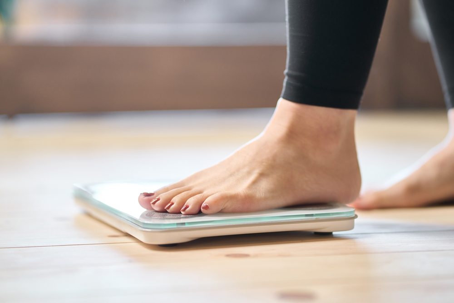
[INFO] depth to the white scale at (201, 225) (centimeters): 72.9
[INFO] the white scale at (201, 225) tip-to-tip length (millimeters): 290
